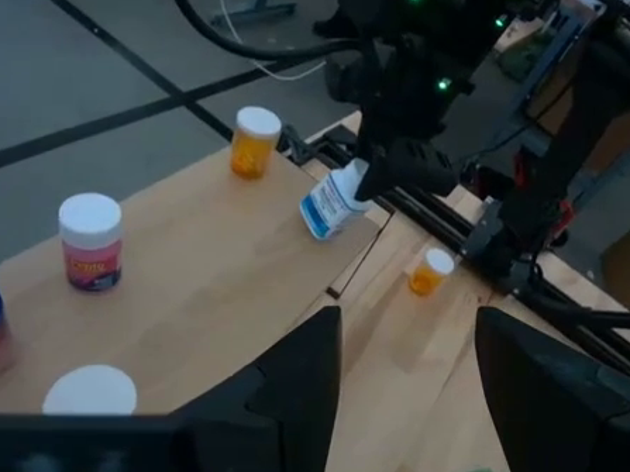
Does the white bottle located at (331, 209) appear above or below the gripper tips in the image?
above

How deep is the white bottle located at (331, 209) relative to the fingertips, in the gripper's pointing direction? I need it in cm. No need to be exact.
34 cm

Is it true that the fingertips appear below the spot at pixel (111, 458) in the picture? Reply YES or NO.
NO

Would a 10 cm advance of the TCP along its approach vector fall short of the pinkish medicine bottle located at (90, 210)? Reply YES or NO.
YES

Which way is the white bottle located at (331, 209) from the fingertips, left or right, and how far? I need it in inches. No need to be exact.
left by 2 in

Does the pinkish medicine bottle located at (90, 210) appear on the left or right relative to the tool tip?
left

